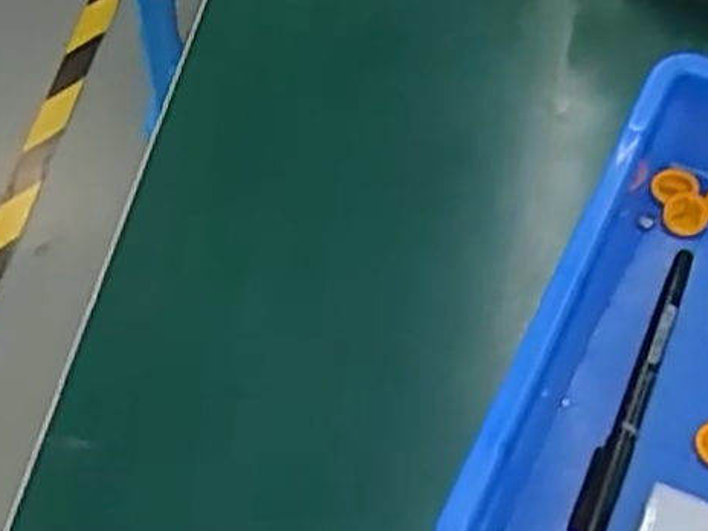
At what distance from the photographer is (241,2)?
0.592m

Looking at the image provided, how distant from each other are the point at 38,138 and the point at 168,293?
1046 mm

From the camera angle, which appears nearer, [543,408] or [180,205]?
[543,408]

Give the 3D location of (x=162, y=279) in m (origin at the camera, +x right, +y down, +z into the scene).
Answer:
(-0.090, 0.007, 0.533)

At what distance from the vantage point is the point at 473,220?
55.6cm

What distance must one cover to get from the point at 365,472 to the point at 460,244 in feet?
0.423

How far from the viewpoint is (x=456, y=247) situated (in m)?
0.548

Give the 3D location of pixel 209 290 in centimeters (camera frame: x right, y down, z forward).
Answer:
(-6.9, 1.2, 54.4)

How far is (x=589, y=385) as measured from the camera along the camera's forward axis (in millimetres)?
476

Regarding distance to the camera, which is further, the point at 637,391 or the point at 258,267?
the point at 258,267

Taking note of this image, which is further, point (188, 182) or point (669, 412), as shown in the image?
point (188, 182)

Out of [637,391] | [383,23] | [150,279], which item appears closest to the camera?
[637,391]

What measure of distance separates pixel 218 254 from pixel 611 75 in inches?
8.71

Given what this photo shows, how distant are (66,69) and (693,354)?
133.0cm

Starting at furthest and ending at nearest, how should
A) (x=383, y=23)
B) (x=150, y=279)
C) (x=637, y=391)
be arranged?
(x=383, y=23), (x=150, y=279), (x=637, y=391)

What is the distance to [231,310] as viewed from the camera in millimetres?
541

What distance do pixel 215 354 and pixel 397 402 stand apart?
8.8 cm

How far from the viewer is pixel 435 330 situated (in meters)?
0.541

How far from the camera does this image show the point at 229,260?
555 millimetres

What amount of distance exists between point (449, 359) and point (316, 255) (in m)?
0.086

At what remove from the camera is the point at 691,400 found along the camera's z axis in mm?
452

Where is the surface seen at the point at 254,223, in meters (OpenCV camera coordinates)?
(-0.050, -0.021, 0.559)

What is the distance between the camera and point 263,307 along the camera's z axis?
0.541 m
